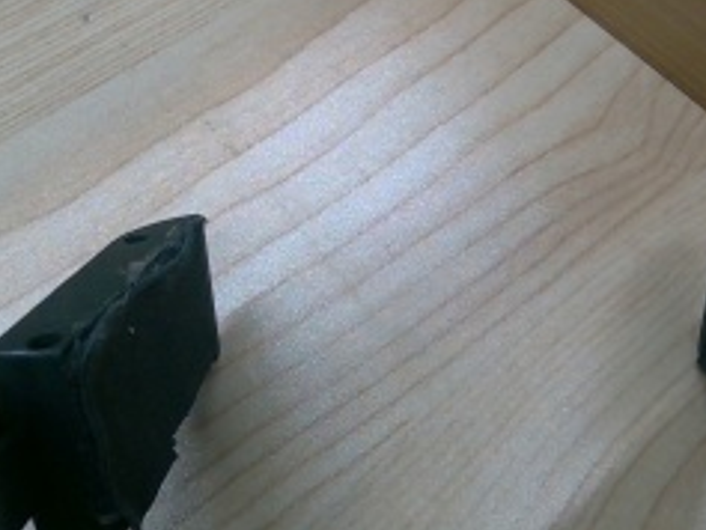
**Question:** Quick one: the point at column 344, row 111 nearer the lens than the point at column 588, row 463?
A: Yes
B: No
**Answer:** B: No

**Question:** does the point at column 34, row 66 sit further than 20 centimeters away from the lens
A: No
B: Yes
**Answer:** A: No

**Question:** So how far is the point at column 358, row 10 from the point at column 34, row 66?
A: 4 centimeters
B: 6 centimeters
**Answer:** B: 6 centimeters

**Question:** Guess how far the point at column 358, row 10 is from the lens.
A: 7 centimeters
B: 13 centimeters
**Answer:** B: 13 centimeters

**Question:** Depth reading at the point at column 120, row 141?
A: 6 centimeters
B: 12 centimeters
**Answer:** B: 12 centimeters

